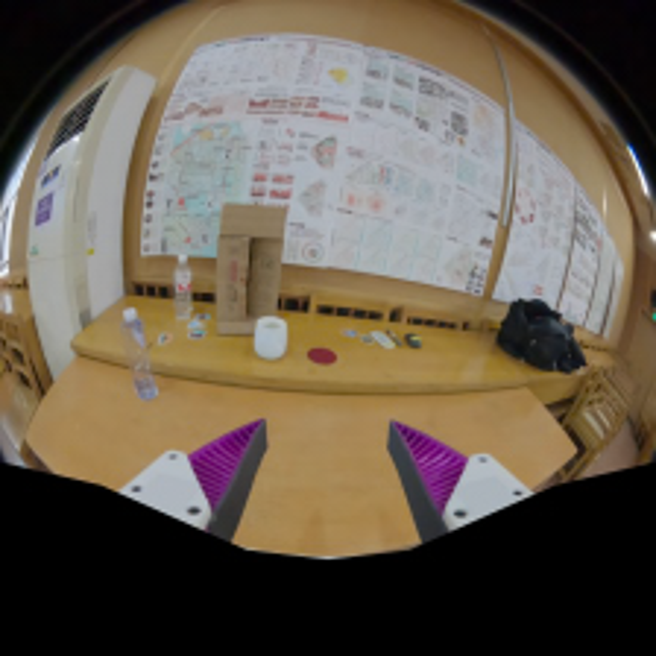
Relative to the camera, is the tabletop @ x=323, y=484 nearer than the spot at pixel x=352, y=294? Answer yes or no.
Yes
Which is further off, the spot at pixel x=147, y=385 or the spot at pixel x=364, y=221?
The spot at pixel x=364, y=221
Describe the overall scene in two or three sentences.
A gripper with two purple-lined fingers faces a wooden work surface holding plastic bottles, a cardboard box, a white cup-like container, a dark red disc and a few small items. Large printed posters cover the wall behind, with a tall white air-conditioner-like unit on the left. A black bag or bundle of fabric lies at the right end of the surface.
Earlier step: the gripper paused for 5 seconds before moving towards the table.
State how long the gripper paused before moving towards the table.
The gripper paused for 5 seconds.
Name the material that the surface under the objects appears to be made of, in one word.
Wood
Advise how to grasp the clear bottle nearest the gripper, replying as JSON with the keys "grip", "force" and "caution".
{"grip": "close the fingers around the sides of the body", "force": "gentle", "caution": "thin plastic may crumple and the bottle may tip over"}
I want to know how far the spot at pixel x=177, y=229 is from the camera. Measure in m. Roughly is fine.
Roughly 0.87 meters
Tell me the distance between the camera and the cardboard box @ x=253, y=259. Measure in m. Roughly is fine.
Roughly 0.83 meters
